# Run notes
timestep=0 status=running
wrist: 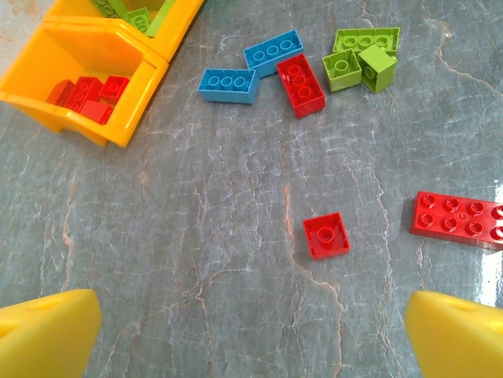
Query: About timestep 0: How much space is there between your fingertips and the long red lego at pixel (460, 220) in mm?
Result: 215
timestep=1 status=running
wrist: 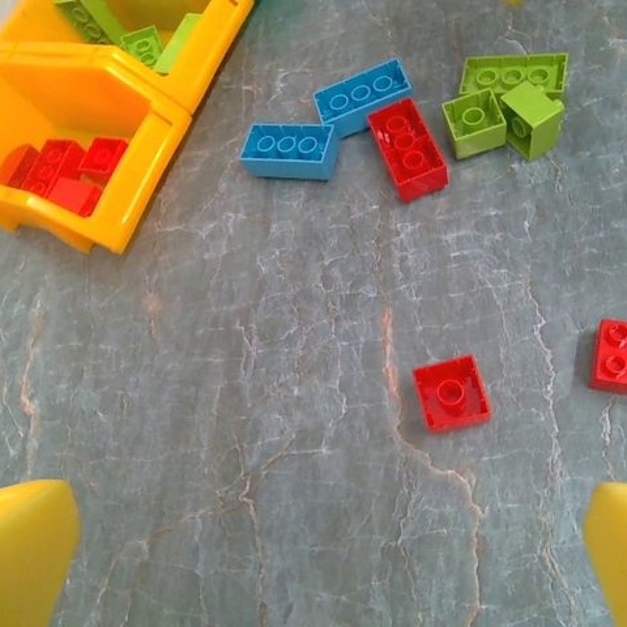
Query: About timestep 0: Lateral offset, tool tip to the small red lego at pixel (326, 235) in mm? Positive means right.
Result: 63
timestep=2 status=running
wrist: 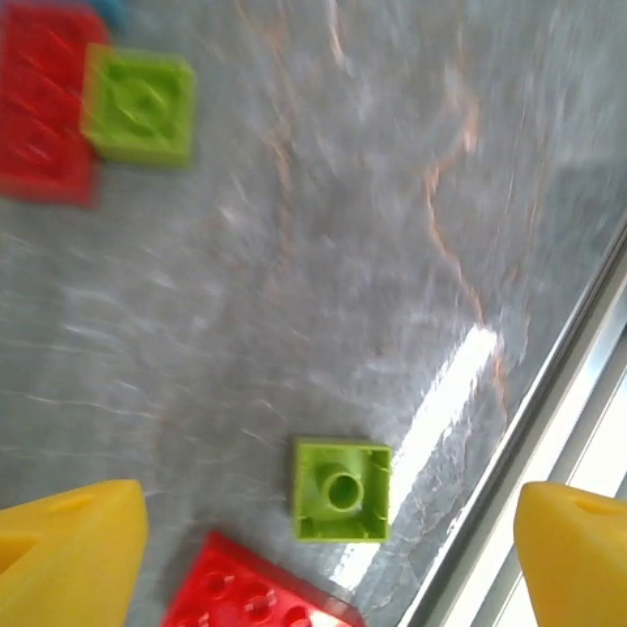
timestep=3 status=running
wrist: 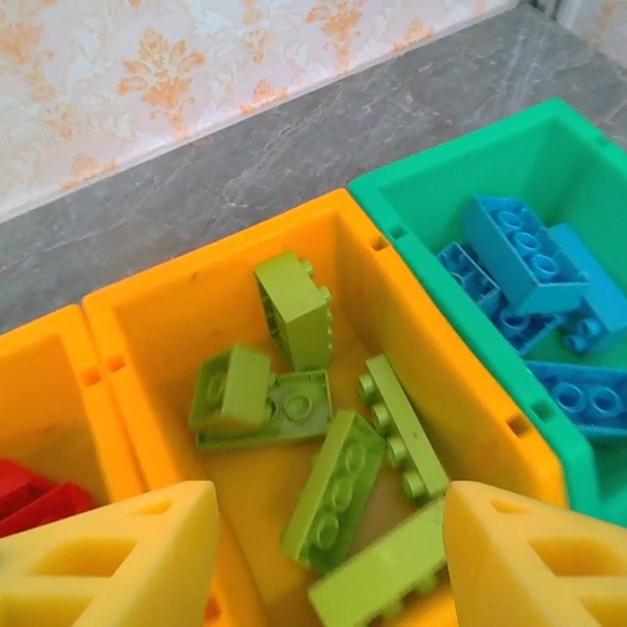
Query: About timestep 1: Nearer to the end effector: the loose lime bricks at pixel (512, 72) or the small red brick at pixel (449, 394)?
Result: small red brick
